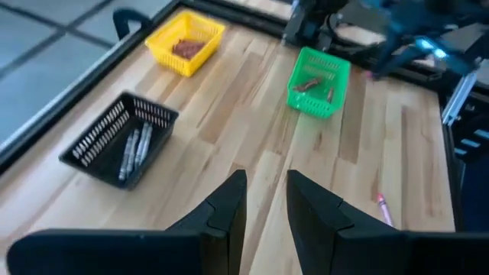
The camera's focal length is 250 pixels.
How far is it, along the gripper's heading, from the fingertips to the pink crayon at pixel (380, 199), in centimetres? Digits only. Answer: 28.1
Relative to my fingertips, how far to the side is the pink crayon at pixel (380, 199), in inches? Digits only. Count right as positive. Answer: 9.0
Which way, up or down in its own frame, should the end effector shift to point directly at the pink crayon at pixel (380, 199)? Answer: down
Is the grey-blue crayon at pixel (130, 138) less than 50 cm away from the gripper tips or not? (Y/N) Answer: Y
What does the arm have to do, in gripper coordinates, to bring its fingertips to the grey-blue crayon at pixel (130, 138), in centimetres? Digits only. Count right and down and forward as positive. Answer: (-21.6, 9.2, 31.4)
